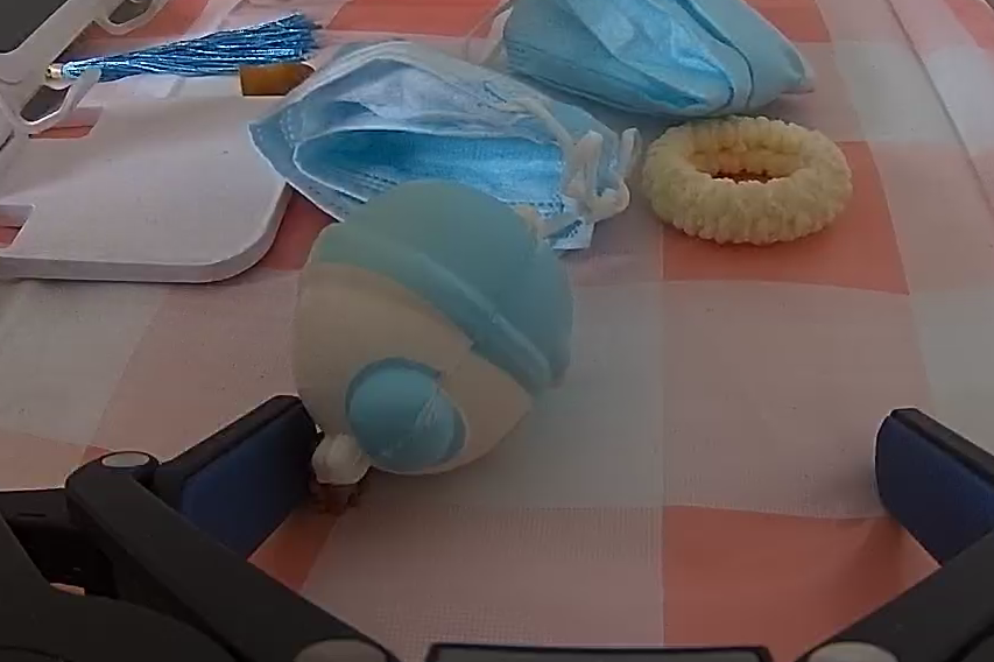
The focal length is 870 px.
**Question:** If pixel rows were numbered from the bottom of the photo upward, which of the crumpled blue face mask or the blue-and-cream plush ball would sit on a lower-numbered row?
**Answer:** the blue-and-cream plush ball

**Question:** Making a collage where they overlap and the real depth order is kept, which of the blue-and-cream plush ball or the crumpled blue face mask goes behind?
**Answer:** the crumpled blue face mask

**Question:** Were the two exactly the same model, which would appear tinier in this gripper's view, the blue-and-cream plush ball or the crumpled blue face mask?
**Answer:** the crumpled blue face mask

